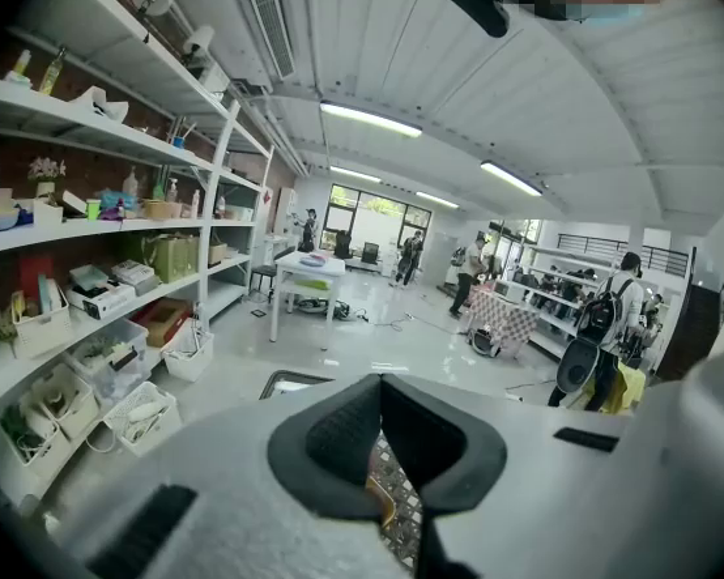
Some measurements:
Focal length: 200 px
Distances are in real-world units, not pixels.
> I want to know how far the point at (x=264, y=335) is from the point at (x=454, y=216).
4.85m
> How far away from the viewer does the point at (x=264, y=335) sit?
1.86m
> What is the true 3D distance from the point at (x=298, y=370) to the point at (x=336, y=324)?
0.95m
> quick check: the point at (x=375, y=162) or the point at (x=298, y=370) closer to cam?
the point at (x=298, y=370)
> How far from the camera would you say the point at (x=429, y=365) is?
1.96m
